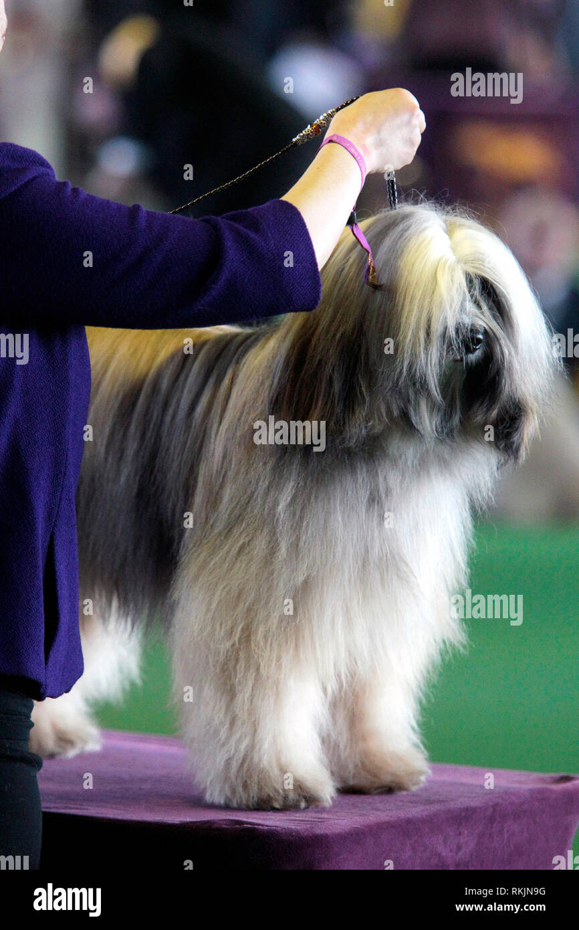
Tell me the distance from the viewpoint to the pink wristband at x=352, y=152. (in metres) 1.413 m.
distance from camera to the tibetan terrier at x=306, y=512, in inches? 63.2 in.
